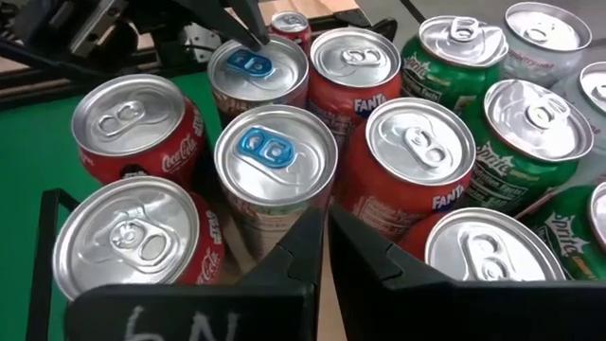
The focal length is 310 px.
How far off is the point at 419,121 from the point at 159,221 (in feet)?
0.429

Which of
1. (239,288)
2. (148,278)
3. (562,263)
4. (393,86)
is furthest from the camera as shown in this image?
(393,86)

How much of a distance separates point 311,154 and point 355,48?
91 millimetres

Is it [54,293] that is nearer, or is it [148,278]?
[148,278]

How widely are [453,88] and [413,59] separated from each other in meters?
0.031

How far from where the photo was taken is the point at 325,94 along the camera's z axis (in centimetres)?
17.5

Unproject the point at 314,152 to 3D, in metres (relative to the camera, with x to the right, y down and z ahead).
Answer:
(0.006, -0.006, 0.132)

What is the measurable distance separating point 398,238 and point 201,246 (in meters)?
0.105

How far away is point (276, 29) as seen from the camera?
431mm

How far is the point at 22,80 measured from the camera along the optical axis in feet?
1.657

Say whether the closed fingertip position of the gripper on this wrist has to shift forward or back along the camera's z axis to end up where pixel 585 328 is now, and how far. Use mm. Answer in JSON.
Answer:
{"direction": "back", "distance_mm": 72}

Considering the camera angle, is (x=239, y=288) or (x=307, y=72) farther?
(x=307, y=72)

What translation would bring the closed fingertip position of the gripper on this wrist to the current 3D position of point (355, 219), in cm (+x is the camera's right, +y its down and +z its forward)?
(0.6, -0.3, -1.7)

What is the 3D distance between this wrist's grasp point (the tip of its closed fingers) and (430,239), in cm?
4.5

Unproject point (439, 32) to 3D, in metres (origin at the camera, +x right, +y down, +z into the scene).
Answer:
(0.088, -0.086, 0.195)

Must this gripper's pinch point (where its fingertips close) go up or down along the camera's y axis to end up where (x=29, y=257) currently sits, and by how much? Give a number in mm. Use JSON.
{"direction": "down", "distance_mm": 91}

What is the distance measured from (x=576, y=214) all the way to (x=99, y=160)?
21.9 cm

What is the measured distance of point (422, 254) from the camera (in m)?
0.122

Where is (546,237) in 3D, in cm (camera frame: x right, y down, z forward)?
(11.6, 3.3, 14.4)

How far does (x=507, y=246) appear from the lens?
0.122 m

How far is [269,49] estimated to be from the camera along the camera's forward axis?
165 mm

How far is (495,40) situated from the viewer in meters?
0.187

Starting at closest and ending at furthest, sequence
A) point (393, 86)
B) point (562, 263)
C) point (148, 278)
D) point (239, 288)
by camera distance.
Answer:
point (239, 288)
point (148, 278)
point (562, 263)
point (393, 86)

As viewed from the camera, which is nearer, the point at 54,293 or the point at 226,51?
the point at 226,51

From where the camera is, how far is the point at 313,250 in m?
0.071

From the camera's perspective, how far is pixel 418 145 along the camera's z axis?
148mm
